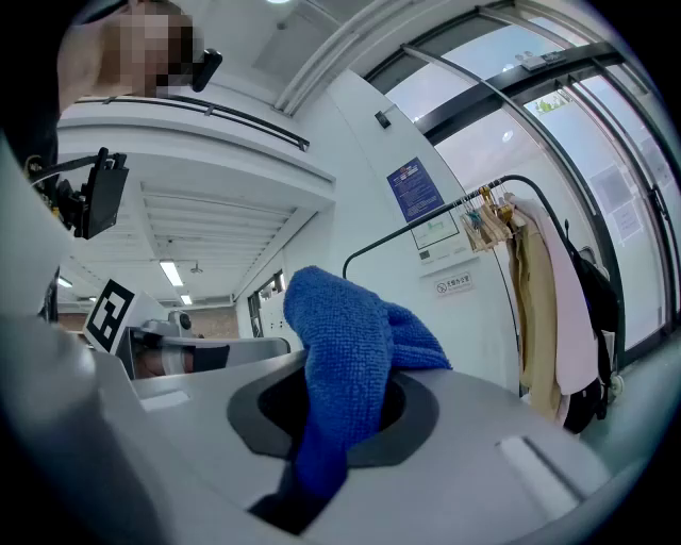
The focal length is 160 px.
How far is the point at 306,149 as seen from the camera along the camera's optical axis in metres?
2.036

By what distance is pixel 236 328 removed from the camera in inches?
200.30

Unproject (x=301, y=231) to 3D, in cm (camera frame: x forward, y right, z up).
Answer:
(213.6, -52.8, 53.4)

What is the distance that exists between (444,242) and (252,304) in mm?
5195

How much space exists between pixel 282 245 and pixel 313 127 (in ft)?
6.291

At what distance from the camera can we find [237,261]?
9.822 ft

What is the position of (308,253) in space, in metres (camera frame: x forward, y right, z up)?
(2.031, -0.413, 0.213)

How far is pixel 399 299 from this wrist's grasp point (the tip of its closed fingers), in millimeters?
1200

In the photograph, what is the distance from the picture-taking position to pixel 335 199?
5.435 ft

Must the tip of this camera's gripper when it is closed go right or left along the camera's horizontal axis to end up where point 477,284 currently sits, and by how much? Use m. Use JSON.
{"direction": "right", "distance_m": 0.856}

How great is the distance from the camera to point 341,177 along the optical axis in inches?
62.84

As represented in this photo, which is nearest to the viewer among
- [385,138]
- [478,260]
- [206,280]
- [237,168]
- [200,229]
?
[478,260]

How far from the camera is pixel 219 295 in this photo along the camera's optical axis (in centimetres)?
500.8

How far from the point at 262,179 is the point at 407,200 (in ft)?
3.811

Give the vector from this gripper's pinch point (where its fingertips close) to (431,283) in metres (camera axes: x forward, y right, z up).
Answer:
(0.922, 0.640, -0.039)

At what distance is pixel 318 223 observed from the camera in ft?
6.135

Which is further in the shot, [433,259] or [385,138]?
[385,138]

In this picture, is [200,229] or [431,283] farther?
[200,229]

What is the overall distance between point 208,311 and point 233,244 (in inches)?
157.25

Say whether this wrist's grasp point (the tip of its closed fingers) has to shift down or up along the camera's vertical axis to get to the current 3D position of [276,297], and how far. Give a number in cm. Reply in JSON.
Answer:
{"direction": "down", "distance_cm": 25.6}

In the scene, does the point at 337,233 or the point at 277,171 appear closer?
the point at 277,171

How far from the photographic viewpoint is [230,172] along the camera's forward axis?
3.172 feet

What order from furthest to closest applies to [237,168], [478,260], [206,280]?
[206,280], [237,168], [478,260]

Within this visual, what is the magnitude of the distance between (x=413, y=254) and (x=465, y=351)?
772 millimetres

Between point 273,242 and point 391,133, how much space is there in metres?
2.210

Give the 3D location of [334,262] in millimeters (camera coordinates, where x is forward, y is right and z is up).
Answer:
(1697, -59, 86)

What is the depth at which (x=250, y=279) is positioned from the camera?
3.631m
